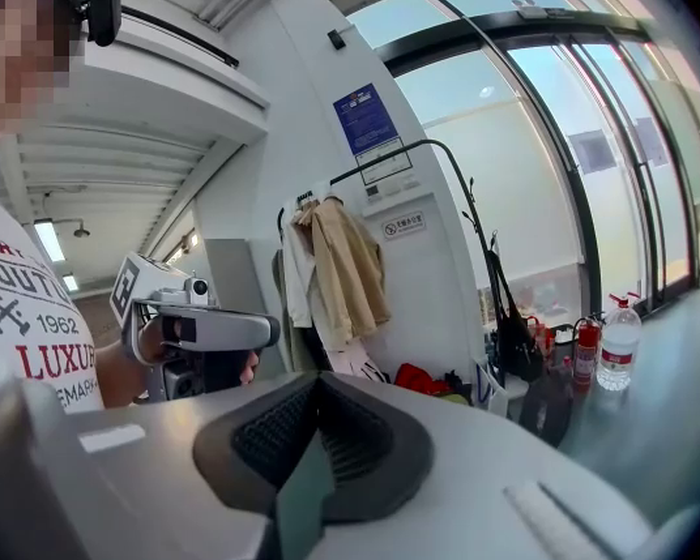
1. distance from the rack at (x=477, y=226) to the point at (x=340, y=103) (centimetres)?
120.7 centimetres.
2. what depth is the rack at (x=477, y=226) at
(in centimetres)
82.7 centimetres.
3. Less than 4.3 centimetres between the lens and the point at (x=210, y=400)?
No.
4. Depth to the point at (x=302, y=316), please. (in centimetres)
89.5 centimetres.
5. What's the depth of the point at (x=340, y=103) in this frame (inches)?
43.5 inches.
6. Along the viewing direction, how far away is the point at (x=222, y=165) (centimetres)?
163.1 centimetres.
